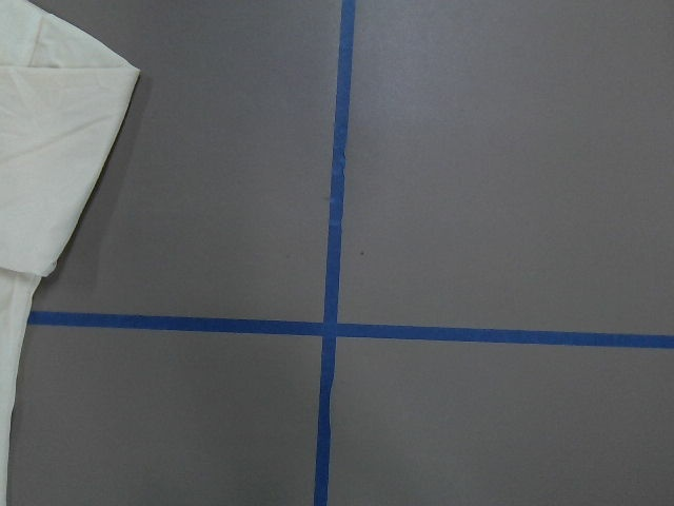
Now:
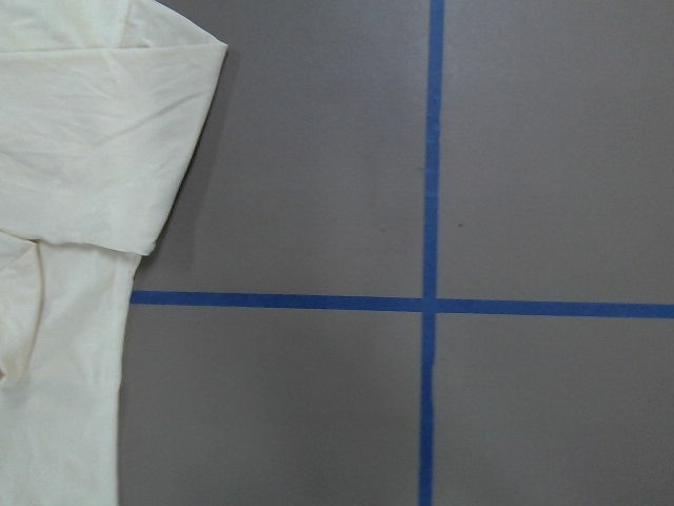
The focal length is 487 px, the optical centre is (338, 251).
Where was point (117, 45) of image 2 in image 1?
[26, 64]
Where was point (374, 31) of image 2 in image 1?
[284, 65]
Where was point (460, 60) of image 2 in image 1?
[365, 98]
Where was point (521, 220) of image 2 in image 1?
[418, 251]
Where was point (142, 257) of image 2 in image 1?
[42, 278]
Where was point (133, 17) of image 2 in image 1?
[43, 37]
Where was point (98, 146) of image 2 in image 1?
[1, 163]
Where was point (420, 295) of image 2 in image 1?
[321, 320]
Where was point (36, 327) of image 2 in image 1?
out of view
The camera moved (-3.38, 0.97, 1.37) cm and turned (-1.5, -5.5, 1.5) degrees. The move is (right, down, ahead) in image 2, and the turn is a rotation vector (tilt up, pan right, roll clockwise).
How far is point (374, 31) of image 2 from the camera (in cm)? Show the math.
In image 1: (284, 65)
Lens distortion: small
With the camera's turn undone = (284, 65) rotated by (1.5, 5.5, -1.5) degrees = (326, 52)
Disparity in x = 326 - 374 = -48 px
Pixels from centre = 326 - 338 = -12 px
Depth = (focal length * move right - pixels from centre * move ahead) / disparity = (487 * (-3.38) - (-12) * 1.37) / (-48) = (-1646.06 - (-16.44)) / (-48) = -1629.62 / (-48) = 34.0 cm
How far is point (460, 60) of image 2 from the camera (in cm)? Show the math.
In image 1: (365, 98)
Lens distortion: small
With the camera's turn undone = (365, 98) rotated by (1.5, 5.5, -1.5) degrees = (408, 81)
Disparity in x = 408 - 460 = -52 px
Pixels from centre = 408 - 338 = 70 px
Depth = (focal length * move right - pixels from centre * move ahead) / disparity = (487 * (-3.38) - 70 * 1.37) / (-52) = (-1646.06 - 95.9) / (-52) = -1741.96 / (-52) = 33.5 cm
